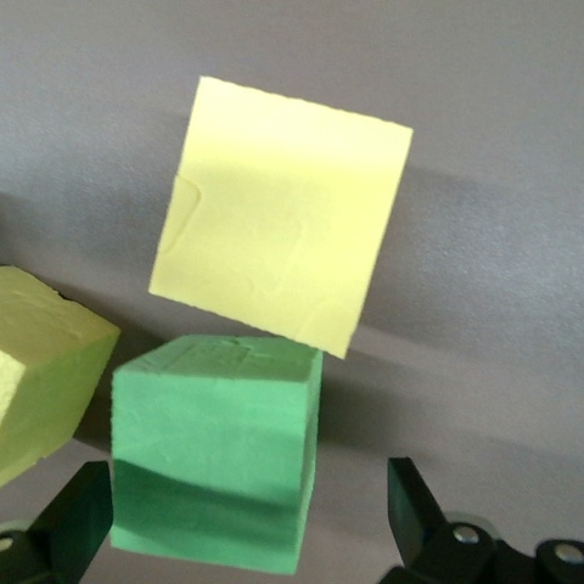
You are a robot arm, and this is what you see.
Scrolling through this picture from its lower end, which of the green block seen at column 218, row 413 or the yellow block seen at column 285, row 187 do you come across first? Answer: The green block.
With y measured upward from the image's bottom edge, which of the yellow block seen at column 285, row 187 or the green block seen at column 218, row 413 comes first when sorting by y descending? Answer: The yellow block.
